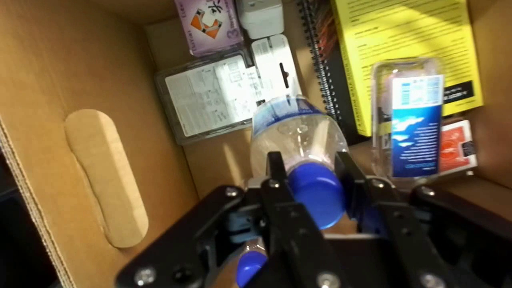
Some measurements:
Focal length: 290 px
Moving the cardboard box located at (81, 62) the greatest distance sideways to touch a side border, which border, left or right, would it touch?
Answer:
right
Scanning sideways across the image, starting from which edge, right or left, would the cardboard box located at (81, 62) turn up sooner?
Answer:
left
